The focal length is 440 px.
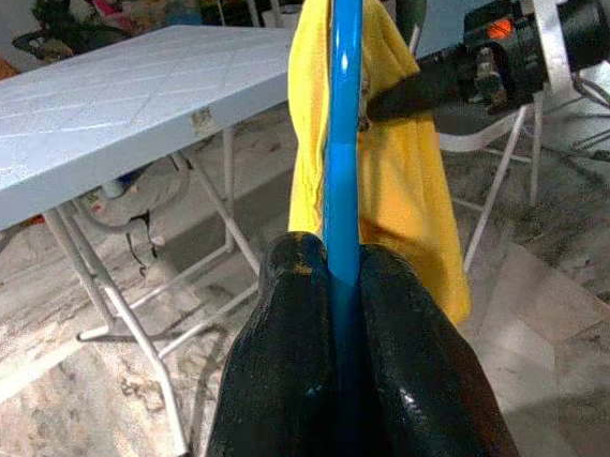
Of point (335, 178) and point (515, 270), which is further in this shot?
point (515, 270)

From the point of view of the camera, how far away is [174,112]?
55.9 cm

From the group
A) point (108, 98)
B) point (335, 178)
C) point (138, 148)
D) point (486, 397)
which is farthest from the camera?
point (108, 98)

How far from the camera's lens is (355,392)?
2.80 inches

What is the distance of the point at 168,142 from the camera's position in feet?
1.803

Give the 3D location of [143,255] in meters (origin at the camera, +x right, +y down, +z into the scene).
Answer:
(-0.543, 0.089, 1.439)

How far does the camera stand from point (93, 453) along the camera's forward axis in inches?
36.48

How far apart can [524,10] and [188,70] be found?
0.627 m

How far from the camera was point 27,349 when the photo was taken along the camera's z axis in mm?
1195

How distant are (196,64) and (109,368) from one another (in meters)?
0.791

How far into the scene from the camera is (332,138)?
9.8 centimetres

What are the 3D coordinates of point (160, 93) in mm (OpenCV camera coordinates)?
(-219, -204, 650)

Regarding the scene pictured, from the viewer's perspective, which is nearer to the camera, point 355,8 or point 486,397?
point 486,397

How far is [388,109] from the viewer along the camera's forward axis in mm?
238

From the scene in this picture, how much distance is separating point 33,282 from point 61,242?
0.849 metres

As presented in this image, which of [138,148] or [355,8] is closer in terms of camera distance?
[355,8]

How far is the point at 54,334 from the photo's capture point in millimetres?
1224

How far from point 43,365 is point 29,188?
34.97 inches

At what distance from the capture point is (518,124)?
110.3 cm

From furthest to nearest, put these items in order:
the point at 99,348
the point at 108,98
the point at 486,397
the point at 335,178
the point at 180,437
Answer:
the point at 99,348 > the point at 180,437 > the point at 108,98 > the point at 335,178 > the point at 486,397

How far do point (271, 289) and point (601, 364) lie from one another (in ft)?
3.674

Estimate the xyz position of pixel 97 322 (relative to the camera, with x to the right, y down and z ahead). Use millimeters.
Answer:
(-601, 272, 1236)

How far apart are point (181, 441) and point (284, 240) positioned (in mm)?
933
